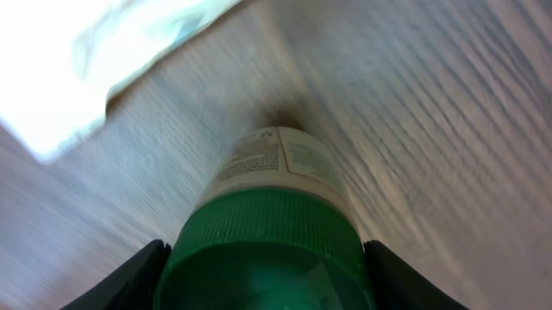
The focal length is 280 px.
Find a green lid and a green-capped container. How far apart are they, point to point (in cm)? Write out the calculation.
Green lid: pixel (260, 237), depth ≈ 7.0 cm
Green-capped container: pixel (267, 254), depth ≈ 7.9 cm
Difference across the image ≈ 0.8 cm
Depth difference = 7.9 − 7.0 = 0.9 cm
Distance = √(difference across the image² + depth difference²) = √(0.8² + 0.9²) = 1.2 cm
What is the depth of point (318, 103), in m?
0.171
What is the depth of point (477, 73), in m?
0.160
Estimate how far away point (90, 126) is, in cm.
17.2
